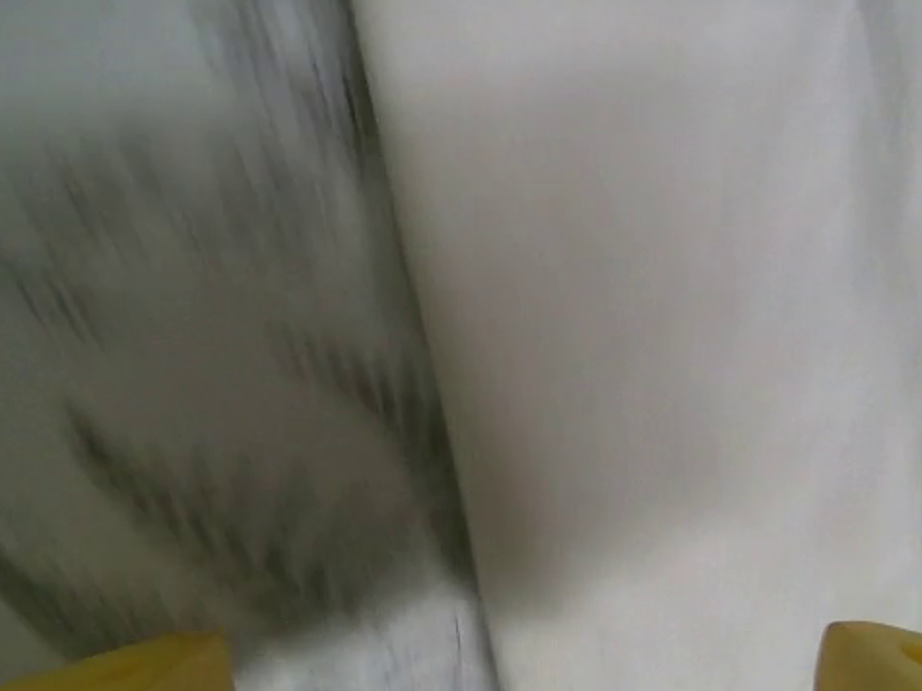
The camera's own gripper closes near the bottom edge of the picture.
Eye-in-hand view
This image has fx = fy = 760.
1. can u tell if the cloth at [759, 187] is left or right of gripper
right
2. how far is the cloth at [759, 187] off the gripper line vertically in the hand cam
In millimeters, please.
up 43
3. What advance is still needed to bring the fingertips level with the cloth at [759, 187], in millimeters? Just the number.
74
